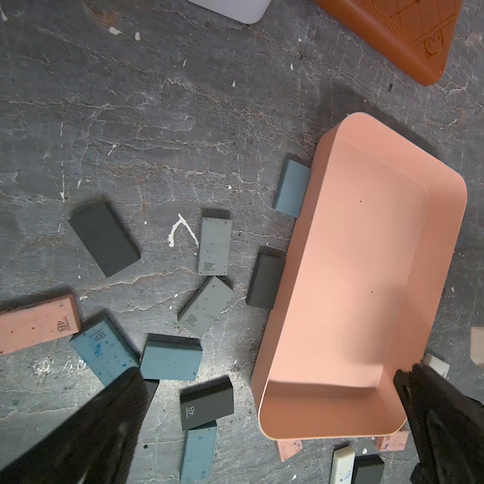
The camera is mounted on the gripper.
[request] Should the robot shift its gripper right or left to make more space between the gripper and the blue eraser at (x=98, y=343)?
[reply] Right.
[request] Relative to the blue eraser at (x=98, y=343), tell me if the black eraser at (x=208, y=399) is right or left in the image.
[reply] Right.
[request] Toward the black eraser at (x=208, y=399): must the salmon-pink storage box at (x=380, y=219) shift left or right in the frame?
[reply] Left.
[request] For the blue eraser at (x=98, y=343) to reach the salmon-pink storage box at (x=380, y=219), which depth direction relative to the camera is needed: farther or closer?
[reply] Farther.
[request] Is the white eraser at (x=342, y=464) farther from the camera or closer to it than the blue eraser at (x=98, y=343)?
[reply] Farther.
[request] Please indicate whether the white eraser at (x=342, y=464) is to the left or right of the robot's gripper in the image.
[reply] Right.
